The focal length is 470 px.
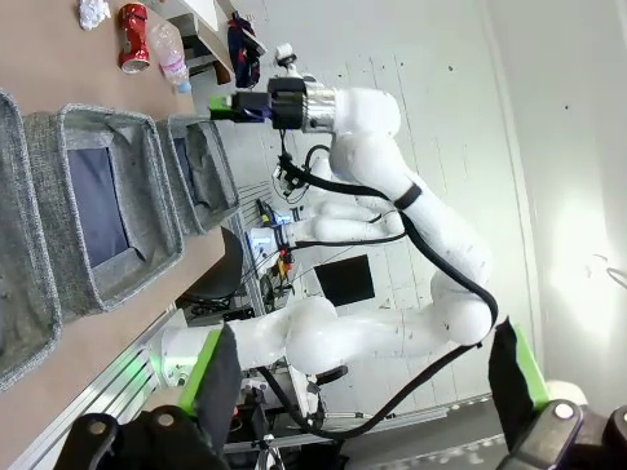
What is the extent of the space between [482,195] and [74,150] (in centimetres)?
333.4

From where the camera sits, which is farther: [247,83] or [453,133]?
[453,133]

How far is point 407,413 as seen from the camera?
3880 mm

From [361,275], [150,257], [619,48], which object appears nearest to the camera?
[150,257]

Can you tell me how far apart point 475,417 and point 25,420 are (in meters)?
4.034

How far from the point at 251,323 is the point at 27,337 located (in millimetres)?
679

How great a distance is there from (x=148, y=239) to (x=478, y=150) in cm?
318.1

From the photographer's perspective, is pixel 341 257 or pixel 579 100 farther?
pixel 341 257

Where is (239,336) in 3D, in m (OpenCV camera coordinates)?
(-0.159, 0.219, 0.990)

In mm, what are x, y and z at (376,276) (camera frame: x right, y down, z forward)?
(492, 329, 3633)

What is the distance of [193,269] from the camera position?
939 millimetres

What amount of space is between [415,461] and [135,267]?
11.228 feet

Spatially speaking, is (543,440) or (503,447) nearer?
(543,440)

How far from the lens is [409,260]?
3.593 meters

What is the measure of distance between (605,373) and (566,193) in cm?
120.2

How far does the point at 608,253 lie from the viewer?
7.585 feet

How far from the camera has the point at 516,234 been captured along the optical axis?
136.93 inches

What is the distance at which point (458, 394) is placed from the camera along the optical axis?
3.831 meters

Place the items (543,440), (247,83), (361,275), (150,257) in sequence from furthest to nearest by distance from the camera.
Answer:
(361,275), (247,83), (150,257), (543,440)

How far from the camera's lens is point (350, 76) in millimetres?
3412

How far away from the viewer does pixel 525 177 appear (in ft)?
10.851

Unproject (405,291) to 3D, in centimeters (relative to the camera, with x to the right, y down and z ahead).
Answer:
(71.9, 44.6, 363.7)

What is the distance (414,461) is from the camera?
11.221ft
